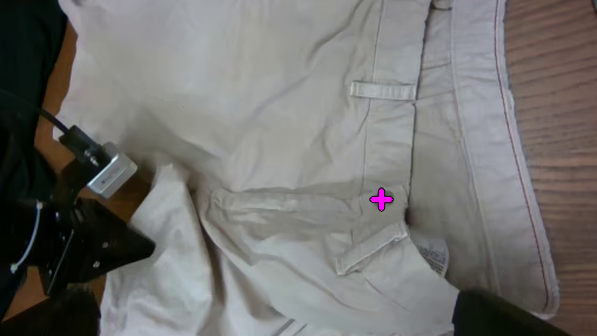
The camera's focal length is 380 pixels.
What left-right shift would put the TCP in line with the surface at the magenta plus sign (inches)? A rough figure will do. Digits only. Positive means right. 4
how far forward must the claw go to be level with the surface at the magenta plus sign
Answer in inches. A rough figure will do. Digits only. 9
